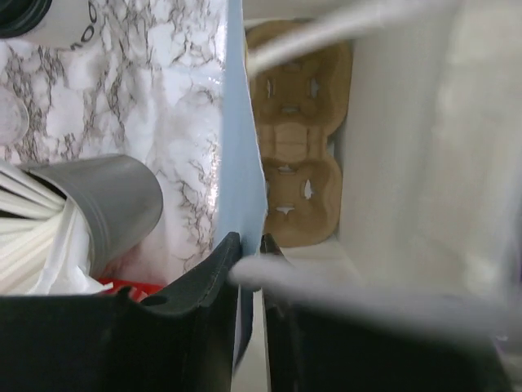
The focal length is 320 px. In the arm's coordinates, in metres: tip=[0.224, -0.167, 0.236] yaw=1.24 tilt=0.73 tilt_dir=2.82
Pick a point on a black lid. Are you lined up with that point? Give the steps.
Black lid: pixel (20, 15)
Spot straight below the gripper: (259, 187)
Offset right in the picture ~ -0.168 m
Offset up in the picture ~ 0.138 m
Picture right, in the arm's axes = (cos(yaw), sin(yaw)) = (cos(1.24), sin(1.24)) = (0.325, 0.946)
Picture up, in the arm's axes = (-sin(yaw), cos(yaw)) = (-0.946, 0.325)
Move = offset right * picture right + offset up * picture up = -0.168 * (0.325, 0.946) + 0.138 * (-0.946, 0.325) = (-0.185, -0.114) m
Goal = tip + move = (0.224, -0.167) + (-0.185, -0.114) = (0.039, -0.281) m
Distance to move = sqrt((-0.185)**2 + (-0.114)**2) = 0.217 m
Lined up (within 0.02 m)? 0.217 >= 0.02, so no
